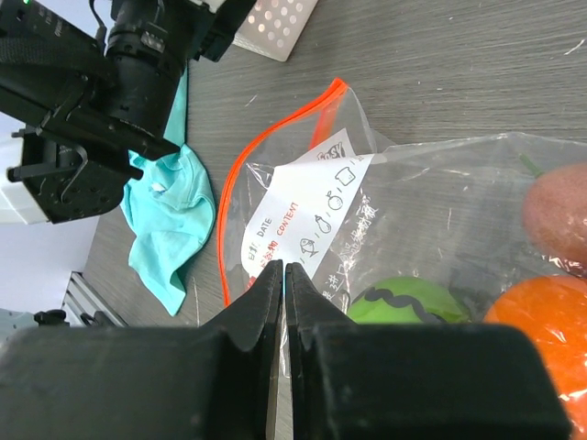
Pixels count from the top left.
Prompt: depth check: moving the orange fruit seen at (545,306) to the white basket seen at (270,32), does it go closer to the camera or farther from it?
Response: farther

Prompt: Imagine the robot picked up the white basket seen at (270,32) and placed it at the white label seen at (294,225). Would it have moved the object closer to the camera or farther from the camera?
Response: closer

Prompt: Which horizontal direction does the white basket seen at (270,32) take toward the orange fruit seen at (545,306) in this image, right or left?
Response: right

Prompt: right or left: where does the white label have to go to get to the orange fruit seen at (545,306)?
Response: right

Prompt: Which direction on screen, down or up, brings the orange fruit seen at (545,306) to the white basket seen at (270,32)?
Response: up

